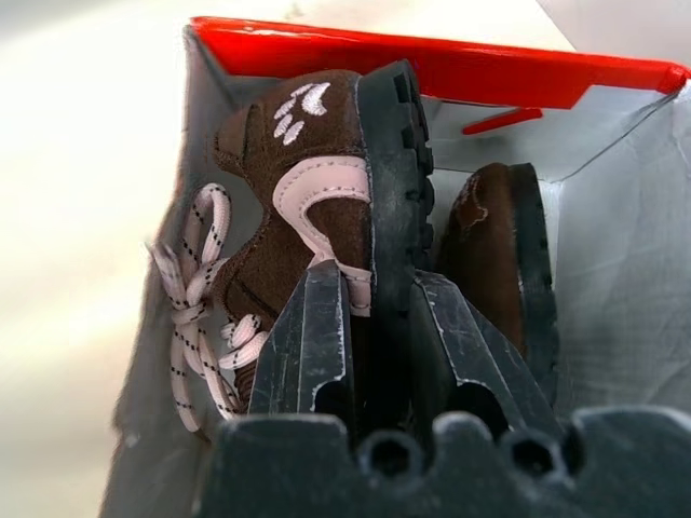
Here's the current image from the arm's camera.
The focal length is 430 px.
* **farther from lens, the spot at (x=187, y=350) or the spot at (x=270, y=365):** spot at (x=187, y=350)
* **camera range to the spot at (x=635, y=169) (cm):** 15.2
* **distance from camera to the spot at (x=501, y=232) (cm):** 13.1
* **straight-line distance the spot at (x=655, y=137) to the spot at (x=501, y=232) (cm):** 6.8
